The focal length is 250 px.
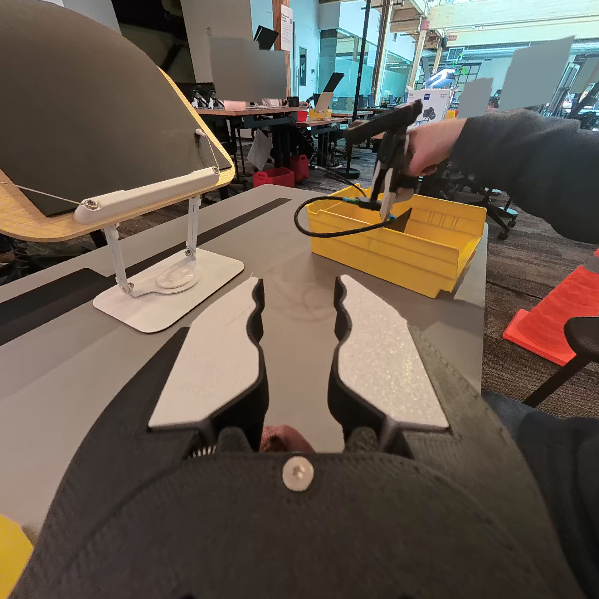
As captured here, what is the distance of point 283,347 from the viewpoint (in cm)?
34.8

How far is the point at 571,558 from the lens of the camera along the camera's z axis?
0.191 m

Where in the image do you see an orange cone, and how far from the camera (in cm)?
(557,311), 112.7 cm

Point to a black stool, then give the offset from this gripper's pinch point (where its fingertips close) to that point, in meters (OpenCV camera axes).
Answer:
(580,337), offset (0.316, 0.053, 0.141)

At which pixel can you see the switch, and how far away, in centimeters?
[369,204], 52.1 centimeters

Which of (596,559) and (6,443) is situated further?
(6,443)

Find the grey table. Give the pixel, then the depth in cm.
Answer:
(269,240), 60.5 cm

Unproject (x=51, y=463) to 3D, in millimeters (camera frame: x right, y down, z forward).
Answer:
(-234, 155, 237)

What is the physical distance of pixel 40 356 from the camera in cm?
33.4

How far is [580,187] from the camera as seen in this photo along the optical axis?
0.327m

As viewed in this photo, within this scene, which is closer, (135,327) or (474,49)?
(135,327)

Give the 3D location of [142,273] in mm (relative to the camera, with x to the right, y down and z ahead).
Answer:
(-303, -50, 484)

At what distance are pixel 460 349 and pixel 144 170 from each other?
19.39 inches

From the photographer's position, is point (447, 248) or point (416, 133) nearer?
point (447, 248)

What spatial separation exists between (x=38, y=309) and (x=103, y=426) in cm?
51.0

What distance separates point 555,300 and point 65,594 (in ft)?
5.316

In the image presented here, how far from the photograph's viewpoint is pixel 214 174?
396 millimetres

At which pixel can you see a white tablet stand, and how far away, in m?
[168,291], 0.432 m

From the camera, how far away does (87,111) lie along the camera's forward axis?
316 millimetres

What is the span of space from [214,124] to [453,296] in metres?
2.623

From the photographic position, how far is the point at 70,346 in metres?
0.348

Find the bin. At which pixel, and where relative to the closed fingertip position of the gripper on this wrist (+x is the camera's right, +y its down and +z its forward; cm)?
(389, 252), offset (15.2, -6.9, 28.5)

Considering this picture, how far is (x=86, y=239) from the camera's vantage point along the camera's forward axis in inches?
84.42
